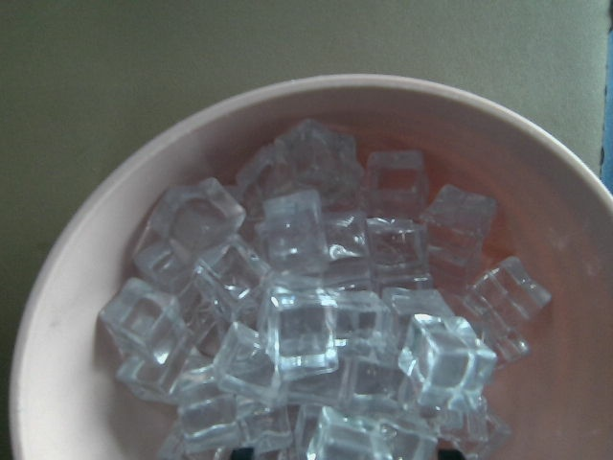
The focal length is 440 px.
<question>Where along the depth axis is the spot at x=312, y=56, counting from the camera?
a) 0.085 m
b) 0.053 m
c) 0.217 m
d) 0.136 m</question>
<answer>c)</answer>
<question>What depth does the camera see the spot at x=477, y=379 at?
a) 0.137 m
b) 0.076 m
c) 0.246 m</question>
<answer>a)</answer>
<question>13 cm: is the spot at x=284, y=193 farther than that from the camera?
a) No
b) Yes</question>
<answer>b)</answer>
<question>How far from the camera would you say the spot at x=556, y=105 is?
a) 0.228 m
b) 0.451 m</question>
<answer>a)</answer>
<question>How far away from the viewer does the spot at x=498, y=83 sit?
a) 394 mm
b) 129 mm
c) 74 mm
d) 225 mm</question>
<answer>d)</answer>
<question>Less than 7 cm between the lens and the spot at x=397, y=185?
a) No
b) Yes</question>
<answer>a)</answer>
